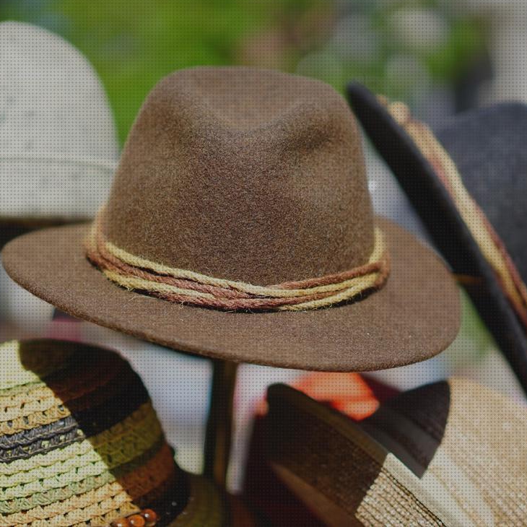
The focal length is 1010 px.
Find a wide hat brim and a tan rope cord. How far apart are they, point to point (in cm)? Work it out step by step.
Wide hat brim: at (257, 336), depth ≈ 62.6 cm
Tan rope cord: at (232, 289), depth ≈ 65.1 cm
Difference in the image plane ≈ 3.2 cm
Depth difference = 65.1 - 62.6 = 2.5 cm
Straight-line distance = sqrt(difference in the image plane^2 + depth difference^2) = sqrt(3.2^2 + 2.5^2) = 4.1 cm
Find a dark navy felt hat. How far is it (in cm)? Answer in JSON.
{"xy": [519, 214], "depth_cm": 79.0}
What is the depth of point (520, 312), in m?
0.776
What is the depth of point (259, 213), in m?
0.658
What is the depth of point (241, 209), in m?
0.655
